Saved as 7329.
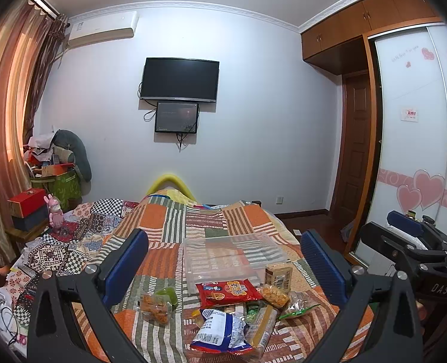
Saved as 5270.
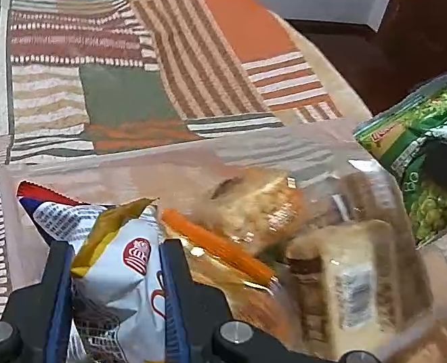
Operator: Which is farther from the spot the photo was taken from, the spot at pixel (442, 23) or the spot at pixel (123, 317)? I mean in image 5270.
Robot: spot at pixel (442, 23)
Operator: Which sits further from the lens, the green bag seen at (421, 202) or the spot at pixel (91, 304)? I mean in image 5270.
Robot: green bag seen at (421, 202)
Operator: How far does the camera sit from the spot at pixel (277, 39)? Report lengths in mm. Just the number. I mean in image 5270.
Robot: 610
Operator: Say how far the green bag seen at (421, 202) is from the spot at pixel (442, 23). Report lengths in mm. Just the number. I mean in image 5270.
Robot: 2076
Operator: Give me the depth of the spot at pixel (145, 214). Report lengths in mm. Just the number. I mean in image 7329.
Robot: 832
